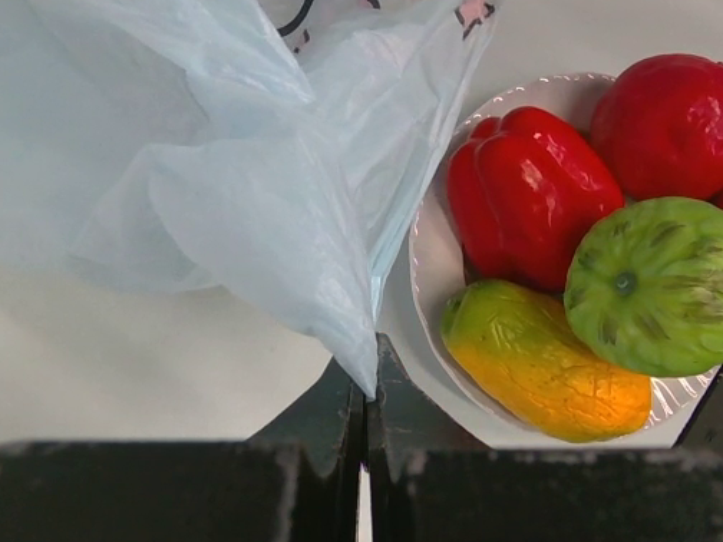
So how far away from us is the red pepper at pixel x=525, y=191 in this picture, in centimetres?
25.6 centimetres.
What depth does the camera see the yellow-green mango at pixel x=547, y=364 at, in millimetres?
252 millimetres.
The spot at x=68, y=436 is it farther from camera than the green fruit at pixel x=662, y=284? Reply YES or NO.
YES.
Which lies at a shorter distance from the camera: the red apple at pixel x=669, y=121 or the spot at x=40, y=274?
The red apple at pixel x=669, y=121.
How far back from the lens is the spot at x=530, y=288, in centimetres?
27.6 centimetres.
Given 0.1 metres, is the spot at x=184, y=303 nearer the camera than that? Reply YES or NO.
NO.
